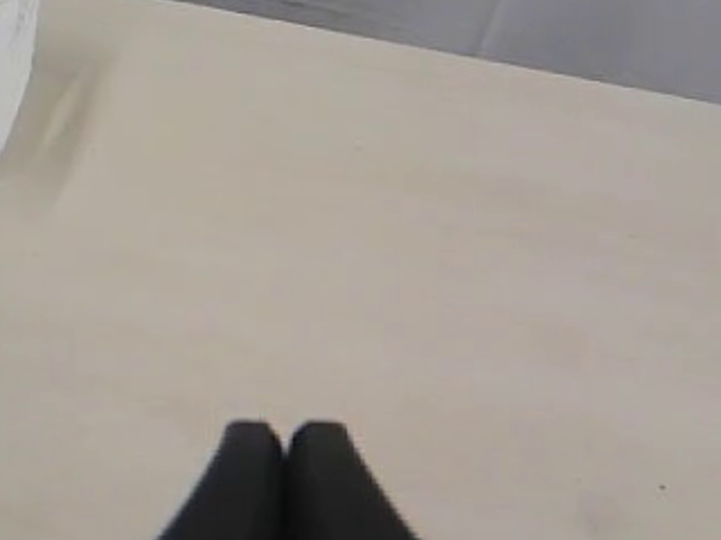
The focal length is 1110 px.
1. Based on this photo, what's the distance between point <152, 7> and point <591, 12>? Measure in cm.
About 43.4 cm.
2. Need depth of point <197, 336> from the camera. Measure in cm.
About 41.5 cm.
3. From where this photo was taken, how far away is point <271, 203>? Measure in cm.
About 50.1 cm.
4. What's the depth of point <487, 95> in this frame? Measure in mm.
About 635 mm.
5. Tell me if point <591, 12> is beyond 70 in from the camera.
No.
